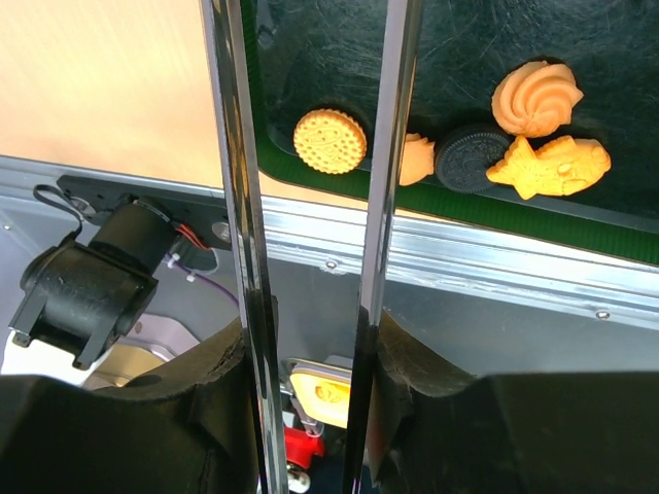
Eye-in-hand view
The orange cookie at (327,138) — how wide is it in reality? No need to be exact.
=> The orange cookie at (327,138): about 46 mm.
